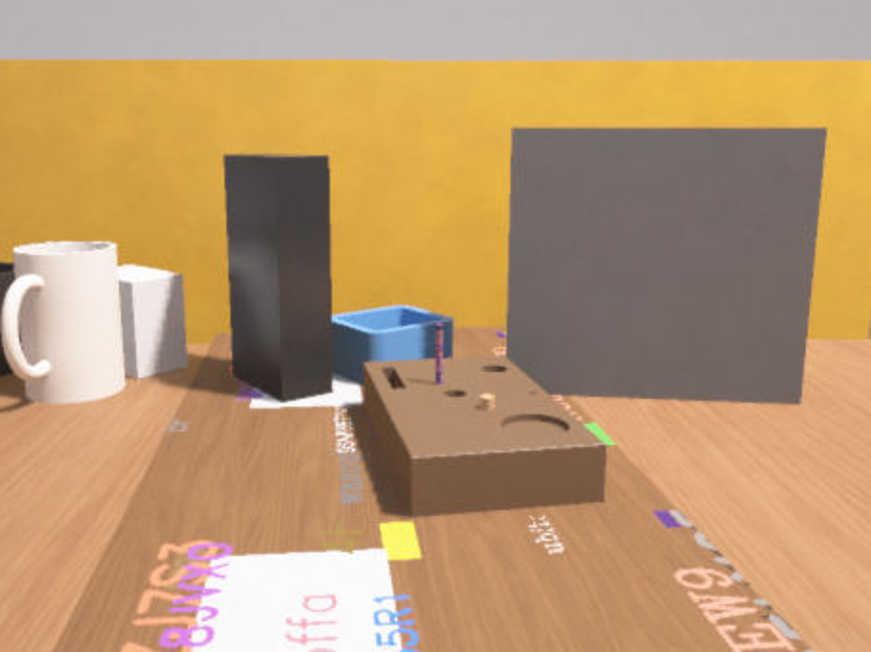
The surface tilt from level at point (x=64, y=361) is 90°.
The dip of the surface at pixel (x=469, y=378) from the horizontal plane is 0°.
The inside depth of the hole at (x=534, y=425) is 0.4 cm.
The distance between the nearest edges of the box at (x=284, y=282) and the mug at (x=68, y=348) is 8.0 cm.
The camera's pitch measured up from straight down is 77°.
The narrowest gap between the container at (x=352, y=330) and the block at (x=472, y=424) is 3.9 cm.
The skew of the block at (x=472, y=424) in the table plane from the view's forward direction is 13°.
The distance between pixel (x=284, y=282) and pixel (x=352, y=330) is 8.1 cm.
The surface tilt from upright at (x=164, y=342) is 0°.
